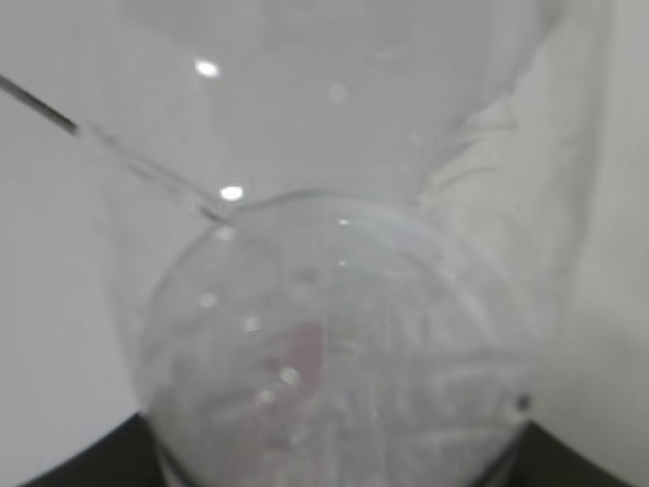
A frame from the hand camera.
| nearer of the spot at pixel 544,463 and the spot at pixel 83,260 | the spot at pixel 544,463 |
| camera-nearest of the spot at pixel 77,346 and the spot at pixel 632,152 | the spot at pixel 632,152 |
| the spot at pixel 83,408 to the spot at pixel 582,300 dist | 0.352 meters |
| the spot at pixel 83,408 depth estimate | 0.387 meters |
